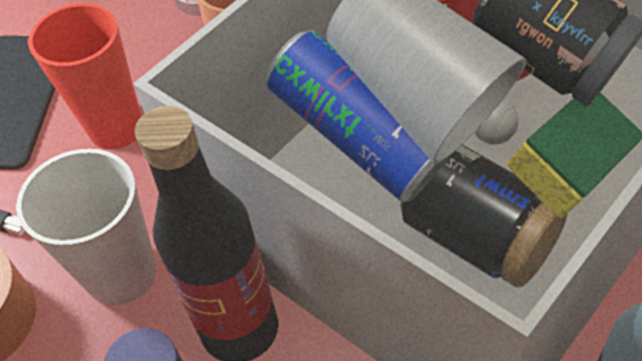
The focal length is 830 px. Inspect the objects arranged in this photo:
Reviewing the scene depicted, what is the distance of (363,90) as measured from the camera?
0.570 m

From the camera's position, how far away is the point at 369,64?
20.58 inches

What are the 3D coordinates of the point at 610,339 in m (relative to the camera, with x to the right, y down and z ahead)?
(0.160, 0.088, 0.445)

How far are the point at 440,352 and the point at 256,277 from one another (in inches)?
5.12

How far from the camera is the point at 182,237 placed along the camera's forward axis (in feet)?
1.601

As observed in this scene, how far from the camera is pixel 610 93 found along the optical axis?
0.731 m

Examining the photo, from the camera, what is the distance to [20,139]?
2.462 ft

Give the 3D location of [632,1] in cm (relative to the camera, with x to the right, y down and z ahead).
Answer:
(27.7, -15.8, 73.2)

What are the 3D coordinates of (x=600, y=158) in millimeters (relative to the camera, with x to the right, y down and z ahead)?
(193, -16, 565)

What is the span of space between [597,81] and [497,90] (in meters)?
0.066

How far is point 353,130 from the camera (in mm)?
566

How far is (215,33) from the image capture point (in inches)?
22.89

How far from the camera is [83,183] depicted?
625mm

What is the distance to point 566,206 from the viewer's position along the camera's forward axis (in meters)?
0.563
